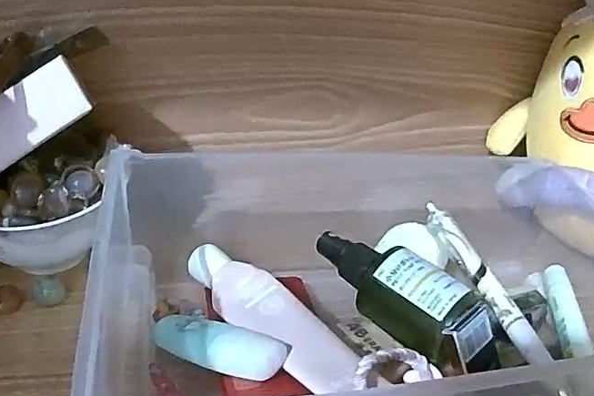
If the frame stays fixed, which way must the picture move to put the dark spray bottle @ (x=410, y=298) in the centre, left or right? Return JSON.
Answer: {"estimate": "left"}
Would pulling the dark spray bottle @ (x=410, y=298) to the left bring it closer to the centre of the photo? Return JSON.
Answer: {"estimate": "yes"}
